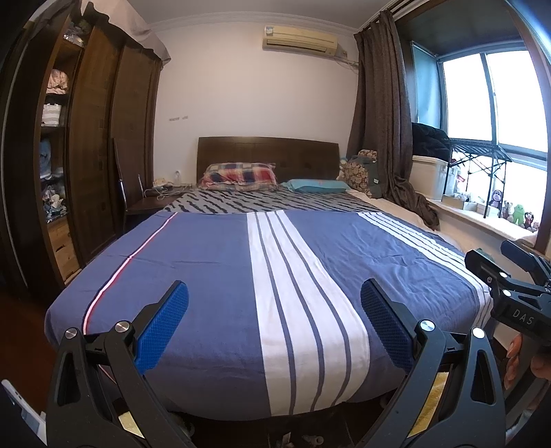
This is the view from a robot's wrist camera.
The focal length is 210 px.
How far is the bed at pixel <206, 275> from pixel <321, 145>?

1.96m

Pixel <350, 90> or pixel <450, 288>, farther from camera?

pixel <350, 90>

How far is the bed at pixel <206, 275> from me, looking through this camera?

0.52m

Is pixel <328, 123> farther from the camera than pixel <133, 266>, or is it the other way around?

pixel <328, 123>

Depth estimate for pixel <274, 144>, please.

2.05m

